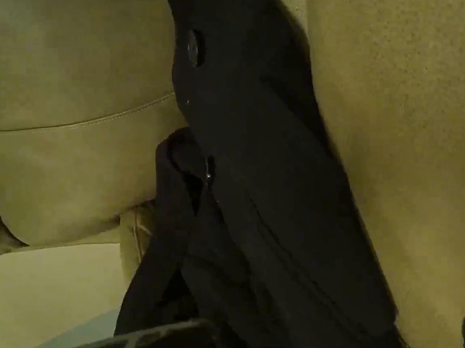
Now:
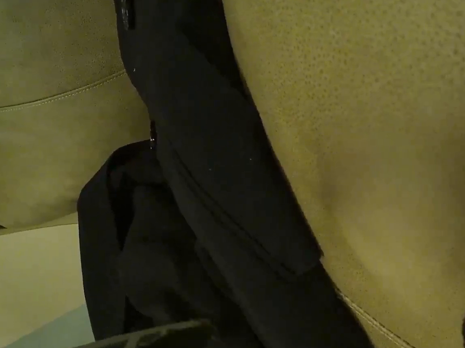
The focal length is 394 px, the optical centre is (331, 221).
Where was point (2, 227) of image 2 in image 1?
[26, 244]
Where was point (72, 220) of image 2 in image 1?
[101, 240]
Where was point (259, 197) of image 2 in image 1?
[343, 257]
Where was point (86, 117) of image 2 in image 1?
[124, 142]
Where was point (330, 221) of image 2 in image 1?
[419, 287]
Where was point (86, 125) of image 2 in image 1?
[124, 150]
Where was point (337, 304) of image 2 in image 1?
out of view
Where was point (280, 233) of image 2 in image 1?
[360, 294]
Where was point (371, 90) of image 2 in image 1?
out of view
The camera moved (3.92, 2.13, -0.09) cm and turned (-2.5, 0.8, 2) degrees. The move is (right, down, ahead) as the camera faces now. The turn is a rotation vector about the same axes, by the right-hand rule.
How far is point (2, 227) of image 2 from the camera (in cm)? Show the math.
In image 1: (26, 244)
Lens distortion: too large to triangulate
Estimated depth: about 59.1 cm
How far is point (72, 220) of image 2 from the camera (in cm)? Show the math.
In image 1: (101, 240)
Lens distortion: too large to triangulate
Estimated depth: about 65.2 cm
